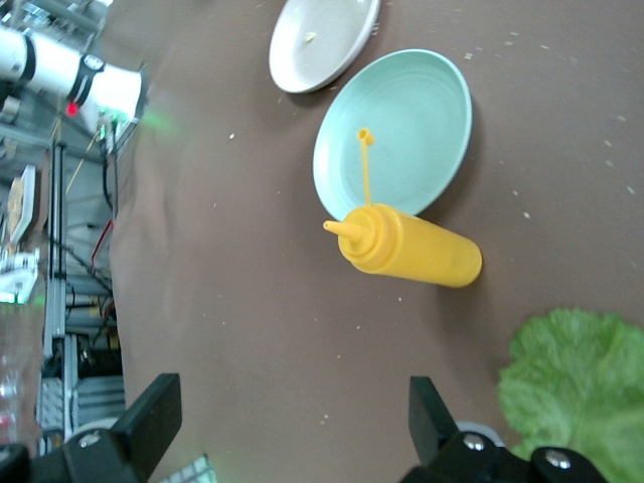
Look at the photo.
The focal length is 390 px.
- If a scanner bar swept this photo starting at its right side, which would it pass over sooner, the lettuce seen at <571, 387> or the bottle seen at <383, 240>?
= the lettuce
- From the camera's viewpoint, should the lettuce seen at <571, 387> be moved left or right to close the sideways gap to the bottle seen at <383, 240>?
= left
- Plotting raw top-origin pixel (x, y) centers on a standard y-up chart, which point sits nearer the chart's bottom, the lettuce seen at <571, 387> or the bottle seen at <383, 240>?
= the bottle
